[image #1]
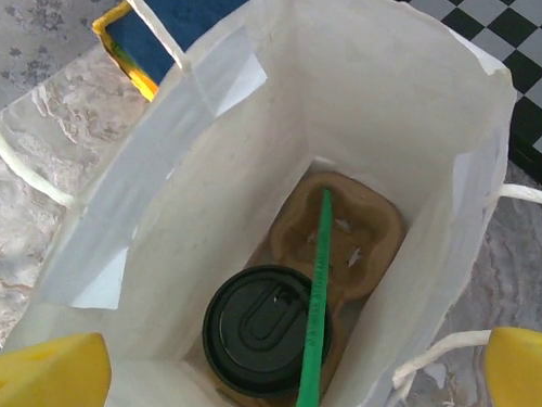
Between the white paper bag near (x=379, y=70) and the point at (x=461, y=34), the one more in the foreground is the white paper bag near (x=379, y=70).
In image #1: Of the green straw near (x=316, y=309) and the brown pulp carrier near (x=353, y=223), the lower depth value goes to the green straw.
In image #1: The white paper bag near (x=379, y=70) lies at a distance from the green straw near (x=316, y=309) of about 154 mm.
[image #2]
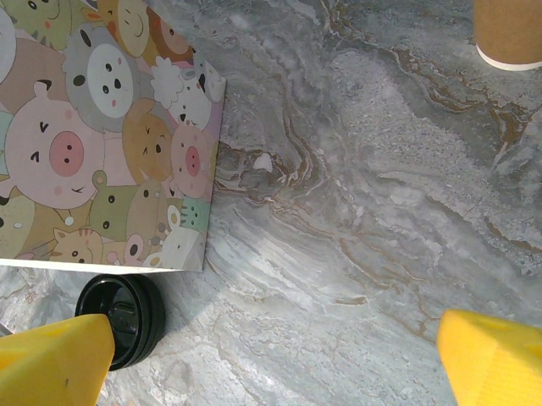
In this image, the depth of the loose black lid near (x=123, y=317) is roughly 325 mm.
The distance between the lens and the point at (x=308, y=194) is 293 mm.
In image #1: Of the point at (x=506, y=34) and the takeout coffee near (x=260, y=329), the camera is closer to the takeout coffee near (x=260, y=329).
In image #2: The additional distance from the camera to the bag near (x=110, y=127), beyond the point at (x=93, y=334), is 138 mm.
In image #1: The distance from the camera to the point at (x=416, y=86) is 222 mm.
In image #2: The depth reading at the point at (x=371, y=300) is 252 mm.
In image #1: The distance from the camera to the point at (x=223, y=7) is 455 mm.
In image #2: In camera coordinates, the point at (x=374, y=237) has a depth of 261 mm.
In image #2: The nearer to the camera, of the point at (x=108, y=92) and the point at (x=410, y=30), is the point at (x=108, y=92).
